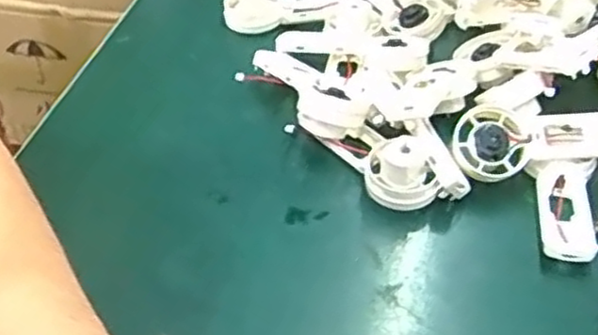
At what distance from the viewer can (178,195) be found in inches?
15.11

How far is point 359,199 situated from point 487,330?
100mm

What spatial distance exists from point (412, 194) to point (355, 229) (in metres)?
0.034

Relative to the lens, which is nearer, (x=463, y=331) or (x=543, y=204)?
(x=463, y=331)

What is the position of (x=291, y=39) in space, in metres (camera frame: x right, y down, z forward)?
(-0.005, -0.080, 0.461)

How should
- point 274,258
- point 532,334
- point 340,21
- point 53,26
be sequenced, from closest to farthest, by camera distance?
point 532,334
point 274,258
point 340,21
point 53,26

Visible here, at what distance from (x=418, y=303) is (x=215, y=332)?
0.307 feet

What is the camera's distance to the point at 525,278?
35.0 cm

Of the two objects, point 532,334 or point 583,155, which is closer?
point 532,334

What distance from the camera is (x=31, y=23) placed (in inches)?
27.45

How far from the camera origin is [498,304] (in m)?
0.337

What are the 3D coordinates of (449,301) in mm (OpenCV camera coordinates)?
(70, 62, 338)

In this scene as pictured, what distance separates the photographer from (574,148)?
380 millimetres

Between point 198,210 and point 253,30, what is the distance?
0.542 ft

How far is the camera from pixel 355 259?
1.171ft

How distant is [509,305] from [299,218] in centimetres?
11.0

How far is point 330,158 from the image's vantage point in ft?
1.346

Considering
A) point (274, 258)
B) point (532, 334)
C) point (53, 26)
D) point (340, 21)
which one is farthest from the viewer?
point (53, 26)

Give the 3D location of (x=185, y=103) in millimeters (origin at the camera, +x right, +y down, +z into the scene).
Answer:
(-69, -38, 441)

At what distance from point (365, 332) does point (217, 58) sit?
22.3cm

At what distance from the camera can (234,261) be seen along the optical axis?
0.355m

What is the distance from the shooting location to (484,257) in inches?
14.18

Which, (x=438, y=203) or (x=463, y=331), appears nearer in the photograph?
(x=463, y=331)
